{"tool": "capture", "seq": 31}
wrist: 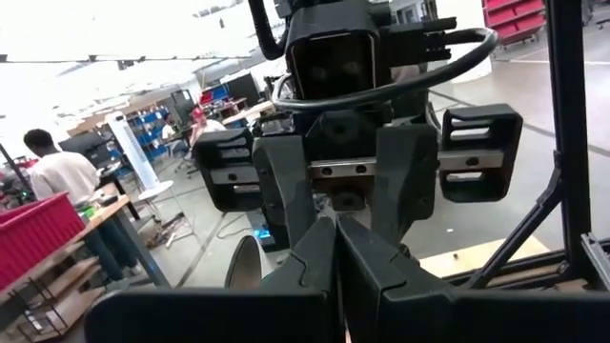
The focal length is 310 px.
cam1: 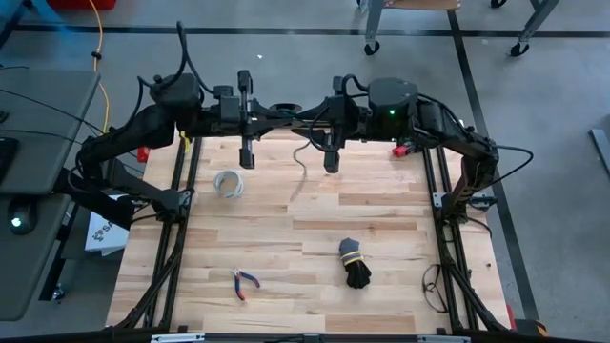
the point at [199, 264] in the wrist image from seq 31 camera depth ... 3.06m
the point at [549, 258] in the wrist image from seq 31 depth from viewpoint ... 0.69m
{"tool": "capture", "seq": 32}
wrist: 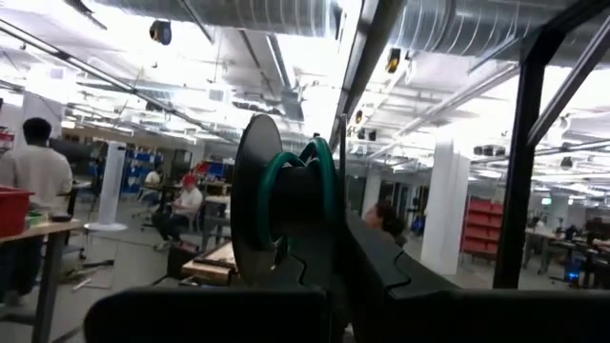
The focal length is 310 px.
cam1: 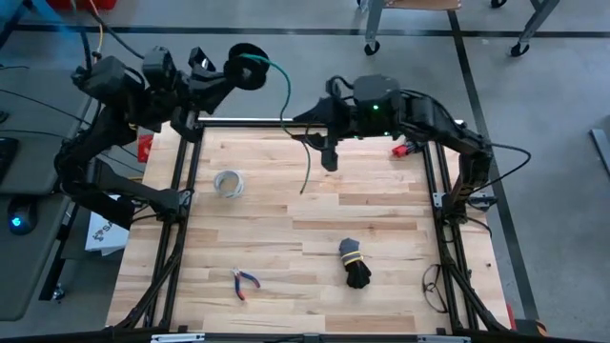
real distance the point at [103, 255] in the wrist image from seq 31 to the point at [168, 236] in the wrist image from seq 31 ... 1.70m
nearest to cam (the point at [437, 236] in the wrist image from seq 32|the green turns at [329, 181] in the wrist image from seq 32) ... the green turns at [329, 181] in the wrist image from seq 32
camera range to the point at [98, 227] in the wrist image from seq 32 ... 3.29m
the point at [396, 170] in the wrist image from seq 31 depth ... 0.15m
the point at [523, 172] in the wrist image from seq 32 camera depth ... 0.64m
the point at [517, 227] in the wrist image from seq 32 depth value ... 0.63m
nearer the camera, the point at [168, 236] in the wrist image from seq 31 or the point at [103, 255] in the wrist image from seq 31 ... the point at [103, 255] in the wrist image from seq 31
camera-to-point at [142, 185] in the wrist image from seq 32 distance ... 5.66m
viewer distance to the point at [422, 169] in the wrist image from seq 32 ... 5.59m
